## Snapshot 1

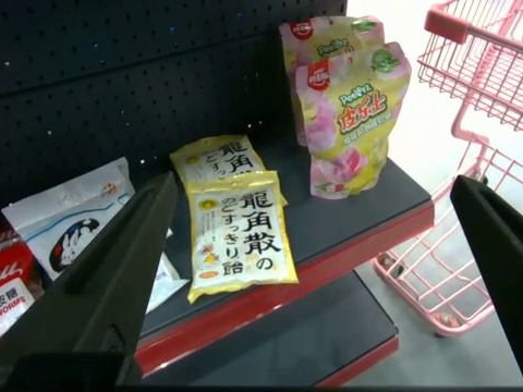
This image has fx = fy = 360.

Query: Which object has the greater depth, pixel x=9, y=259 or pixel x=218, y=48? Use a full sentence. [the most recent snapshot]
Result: Of pixel x=9, y=259 and pixel x=218, y=48, the more distant from the viewpoint is pixel x=218, y=48.
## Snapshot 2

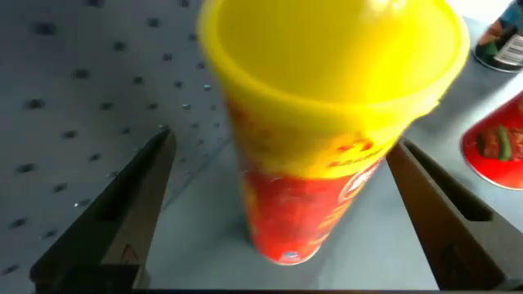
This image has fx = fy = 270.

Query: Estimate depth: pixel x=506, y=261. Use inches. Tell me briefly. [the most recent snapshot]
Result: The range from the camera to pixel x=506, y=261 is 2.7 inches.
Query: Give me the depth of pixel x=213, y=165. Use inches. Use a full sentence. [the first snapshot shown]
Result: As far as I can tell, pixel x=213, y=165 is 22.2 inches from the camera.
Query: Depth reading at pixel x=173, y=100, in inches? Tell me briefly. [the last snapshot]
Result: Looking through the camera, pixel x=173, y=100 is about 7.9 inches away.
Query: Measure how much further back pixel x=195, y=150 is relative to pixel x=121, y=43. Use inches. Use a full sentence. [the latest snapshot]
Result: The depth of pixel x=195, y=150 exceeds that of pixel x=121, y=43 by 4.4 inches.
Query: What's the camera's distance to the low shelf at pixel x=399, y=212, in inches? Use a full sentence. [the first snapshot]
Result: From the lens, the low shelf at pixel x=399, y=212 is about 19.8 inches away.
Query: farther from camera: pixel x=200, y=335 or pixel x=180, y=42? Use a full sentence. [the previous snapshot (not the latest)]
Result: Out of pixel x=200, y=335 and pixel x=180, y=42, the one further from the camera is pixel x=180, y=42.
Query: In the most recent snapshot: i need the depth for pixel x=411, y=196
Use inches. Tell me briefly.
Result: Pixel x=411, y=196 sits 4.1 inches from the camera.
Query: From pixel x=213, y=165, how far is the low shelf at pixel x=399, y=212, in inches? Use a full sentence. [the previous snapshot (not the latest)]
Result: A straight line from pixel x=213, y=165 to the low shelf at pixel x=399, y=212 would be 11.3 inches long.
